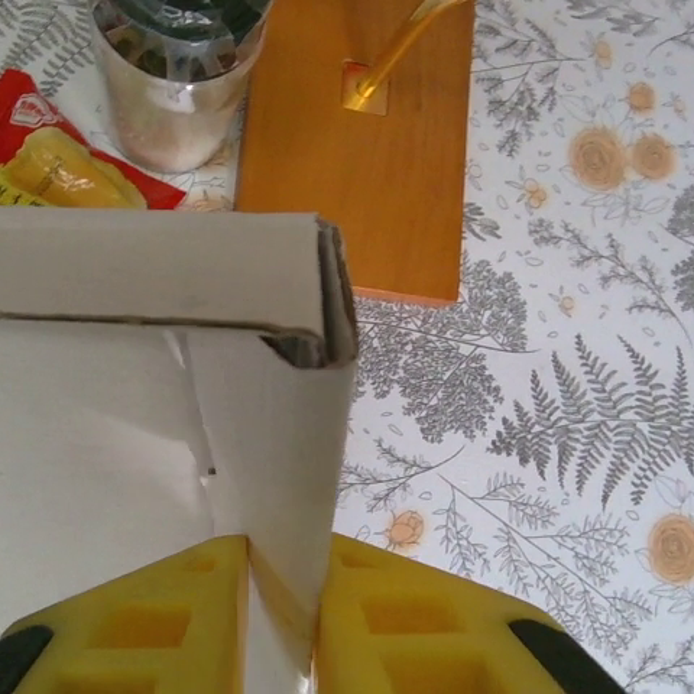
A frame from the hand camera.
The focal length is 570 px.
To line up with the gripper, the red snack packet must be moved to the right in this image.
Since the red snack packet won't move, the wooden block near x=383, y=177 must go to the left in the image to meet it.
